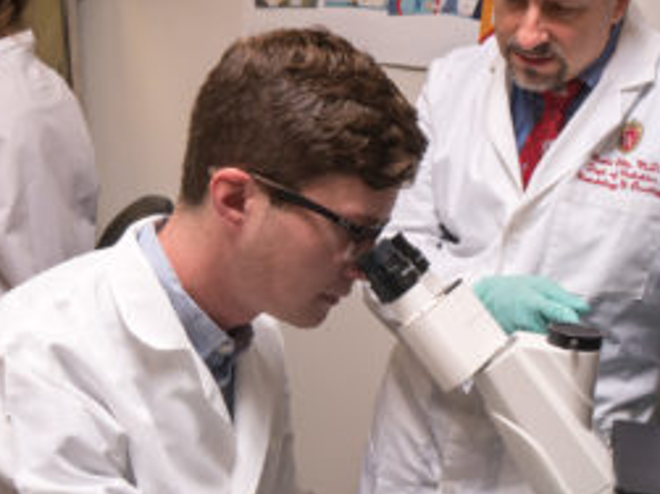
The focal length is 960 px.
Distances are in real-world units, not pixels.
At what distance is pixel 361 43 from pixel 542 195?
51.3 inches

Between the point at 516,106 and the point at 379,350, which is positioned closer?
the point at 516,106

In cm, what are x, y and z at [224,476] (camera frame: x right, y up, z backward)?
(-12, -26, -108)

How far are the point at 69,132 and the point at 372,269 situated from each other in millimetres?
1422

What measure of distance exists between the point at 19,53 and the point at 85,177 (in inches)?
12.4

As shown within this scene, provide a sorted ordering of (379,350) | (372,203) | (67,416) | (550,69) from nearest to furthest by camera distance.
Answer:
(67,416), (372,203), (550,69), (379,350)

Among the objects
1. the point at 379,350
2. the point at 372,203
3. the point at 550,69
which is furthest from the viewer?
the point at 379,350

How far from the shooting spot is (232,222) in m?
1.06

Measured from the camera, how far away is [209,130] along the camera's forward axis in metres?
1.09

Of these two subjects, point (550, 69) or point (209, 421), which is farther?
point (550, 69)

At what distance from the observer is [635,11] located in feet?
5.58

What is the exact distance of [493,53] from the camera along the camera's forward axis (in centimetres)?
179

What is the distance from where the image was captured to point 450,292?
1031mm

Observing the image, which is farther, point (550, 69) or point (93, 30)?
point (93, 30)

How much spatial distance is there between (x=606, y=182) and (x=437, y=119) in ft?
1.16

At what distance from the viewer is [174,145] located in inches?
126

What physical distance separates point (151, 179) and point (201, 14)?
578 mm

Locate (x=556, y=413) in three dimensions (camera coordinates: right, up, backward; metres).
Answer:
(0.24, -0.18, -0.99)

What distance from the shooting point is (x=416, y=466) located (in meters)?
1.64

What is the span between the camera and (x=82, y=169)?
233 centimetres

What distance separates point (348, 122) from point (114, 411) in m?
0.39

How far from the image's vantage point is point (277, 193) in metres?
1.04

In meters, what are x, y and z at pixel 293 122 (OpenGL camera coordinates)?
(-0.04, 0.13, -1.03)
